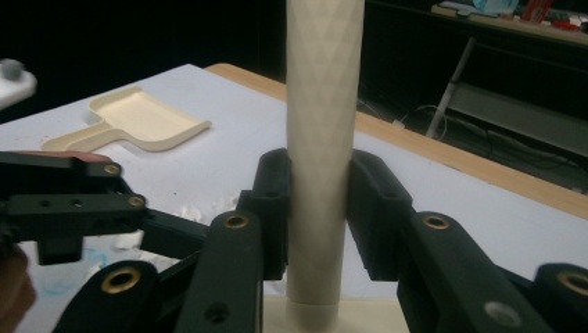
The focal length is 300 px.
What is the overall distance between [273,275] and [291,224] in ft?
0.07

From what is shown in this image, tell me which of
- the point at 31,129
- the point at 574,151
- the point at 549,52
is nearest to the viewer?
the point at 31,129

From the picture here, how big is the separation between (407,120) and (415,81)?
0.22 meters

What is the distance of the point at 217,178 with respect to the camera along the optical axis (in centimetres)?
37.0

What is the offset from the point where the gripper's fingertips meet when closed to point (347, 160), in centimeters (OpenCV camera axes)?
(0.8, -0.8, -2.0)

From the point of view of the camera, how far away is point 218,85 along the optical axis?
1.861 feet

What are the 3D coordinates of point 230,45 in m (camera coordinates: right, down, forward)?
(-0.278, -0.539, 1.338)

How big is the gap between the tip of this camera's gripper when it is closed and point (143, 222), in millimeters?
83

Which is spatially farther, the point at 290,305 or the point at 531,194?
the point at 531,194

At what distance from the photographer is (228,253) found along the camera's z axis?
0.06 meters

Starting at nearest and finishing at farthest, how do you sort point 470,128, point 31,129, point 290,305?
point 290,305
point 31,129
point 470,128

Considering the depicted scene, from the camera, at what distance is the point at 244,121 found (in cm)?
47.8

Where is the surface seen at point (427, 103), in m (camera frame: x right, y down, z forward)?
(0.734, -0.344, 1.642)

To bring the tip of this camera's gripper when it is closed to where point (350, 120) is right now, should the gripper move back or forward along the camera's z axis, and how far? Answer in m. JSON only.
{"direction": "back", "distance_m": 0.023}

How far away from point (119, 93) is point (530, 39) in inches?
42.43

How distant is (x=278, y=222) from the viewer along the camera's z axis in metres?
0.08

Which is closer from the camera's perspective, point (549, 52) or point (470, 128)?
point (549, 52)

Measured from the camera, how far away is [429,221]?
73mm

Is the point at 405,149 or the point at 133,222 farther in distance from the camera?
the point at 405,149

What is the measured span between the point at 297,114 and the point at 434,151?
1.477 feet

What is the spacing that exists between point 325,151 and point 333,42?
3.0cm

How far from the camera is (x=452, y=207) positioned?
36.5 centimetres

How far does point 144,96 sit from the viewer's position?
501 mm

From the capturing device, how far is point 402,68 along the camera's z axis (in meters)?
1.67

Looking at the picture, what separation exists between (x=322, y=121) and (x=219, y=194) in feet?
0.92

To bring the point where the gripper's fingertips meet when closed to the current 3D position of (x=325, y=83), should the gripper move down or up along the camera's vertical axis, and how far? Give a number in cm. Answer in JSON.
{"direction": "up", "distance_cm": 2.9}

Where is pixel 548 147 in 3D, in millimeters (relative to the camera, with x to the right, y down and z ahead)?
(1207, -87, 1416)
